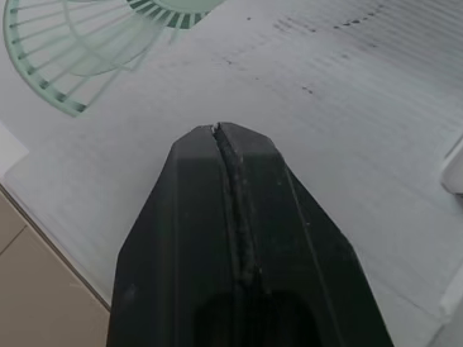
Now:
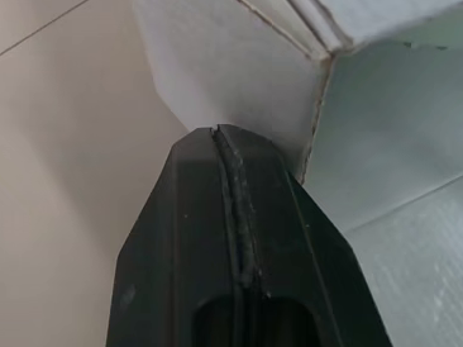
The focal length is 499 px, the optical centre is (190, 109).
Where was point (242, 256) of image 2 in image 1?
on the gripper
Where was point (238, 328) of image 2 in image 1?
on the gripper
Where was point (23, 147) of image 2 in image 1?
out of view
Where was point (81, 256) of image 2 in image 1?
out of view
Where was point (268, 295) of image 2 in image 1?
on the gripper
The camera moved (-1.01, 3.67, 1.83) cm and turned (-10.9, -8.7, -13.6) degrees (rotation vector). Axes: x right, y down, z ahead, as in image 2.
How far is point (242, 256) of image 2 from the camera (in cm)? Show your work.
Same point in image 1: it moves with the camera, so can't triangulate
Depth ~ 6.2 cm
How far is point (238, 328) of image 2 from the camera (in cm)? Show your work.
Same point in image 1: it moves with the camera, so can't triangulate
Depth ~ 5.9 cm
